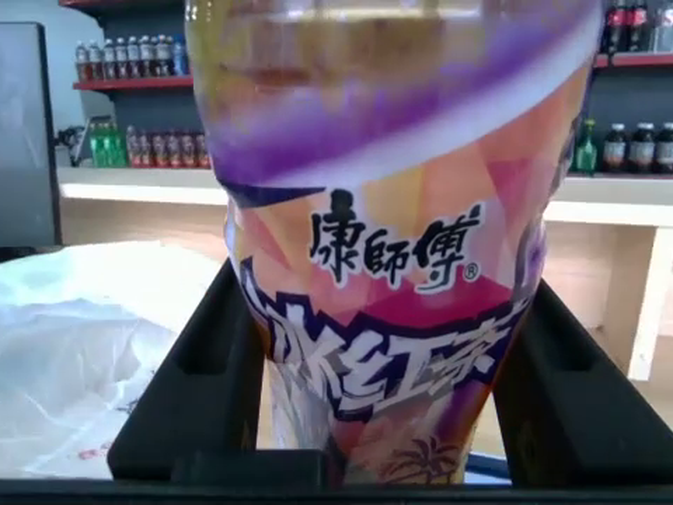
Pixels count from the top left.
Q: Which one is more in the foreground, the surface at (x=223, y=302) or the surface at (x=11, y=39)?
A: the surface at (x=223, y=302)
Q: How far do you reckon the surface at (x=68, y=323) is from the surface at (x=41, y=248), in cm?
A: roughly 22.5 centimeters
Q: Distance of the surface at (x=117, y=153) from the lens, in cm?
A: The depth is 207.0 centimeters.
